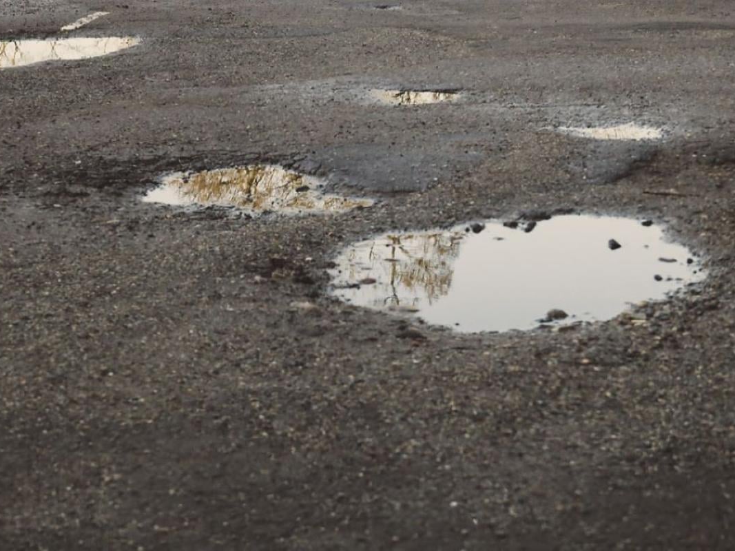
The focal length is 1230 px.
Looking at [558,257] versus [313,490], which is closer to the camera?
[313,490]

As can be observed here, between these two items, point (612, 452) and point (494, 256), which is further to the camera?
point (494, 256)

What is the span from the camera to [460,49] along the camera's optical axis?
44.8ft

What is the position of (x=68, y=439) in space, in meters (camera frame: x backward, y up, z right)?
(-5.18, -0.69, -1.26)

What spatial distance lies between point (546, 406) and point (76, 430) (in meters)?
2.03

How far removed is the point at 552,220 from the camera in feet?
25.7

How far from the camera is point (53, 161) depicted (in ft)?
31.7

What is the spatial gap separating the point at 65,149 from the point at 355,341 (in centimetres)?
479

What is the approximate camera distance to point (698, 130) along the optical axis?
9670 millimetres

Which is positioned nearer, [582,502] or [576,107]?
[582,502]

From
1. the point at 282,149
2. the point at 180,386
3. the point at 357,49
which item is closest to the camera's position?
the point at 180,386

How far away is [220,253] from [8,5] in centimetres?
1302

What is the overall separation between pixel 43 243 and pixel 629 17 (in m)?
9.88

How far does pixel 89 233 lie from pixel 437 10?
9.66 meters

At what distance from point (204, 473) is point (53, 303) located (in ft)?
7.13

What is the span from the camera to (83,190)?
8883mm

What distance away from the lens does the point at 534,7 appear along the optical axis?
1652 centimetres

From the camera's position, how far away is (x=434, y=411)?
209 inches

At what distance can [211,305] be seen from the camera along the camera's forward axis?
6569 mm

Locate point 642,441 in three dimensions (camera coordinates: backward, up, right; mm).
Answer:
(-5000, -675, 1121)

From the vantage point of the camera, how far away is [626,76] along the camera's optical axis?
11858 millimetres

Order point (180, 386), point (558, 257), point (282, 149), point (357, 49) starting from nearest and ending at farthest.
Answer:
point (180, 386), point (558, 257), point (282, 149), point (357, 49)

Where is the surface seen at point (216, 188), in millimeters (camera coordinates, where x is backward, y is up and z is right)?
(-8856, 628, -1088)
